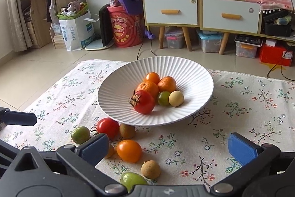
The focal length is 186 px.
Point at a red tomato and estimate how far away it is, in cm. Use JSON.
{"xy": [144, 101], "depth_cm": 28.8}
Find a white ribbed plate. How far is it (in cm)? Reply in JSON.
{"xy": [194, 76], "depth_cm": 36.2}
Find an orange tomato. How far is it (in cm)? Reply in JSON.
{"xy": [129, 150], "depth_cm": 24.2}
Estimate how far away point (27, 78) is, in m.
1.230
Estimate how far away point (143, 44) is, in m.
1.442
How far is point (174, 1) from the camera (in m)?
1.087
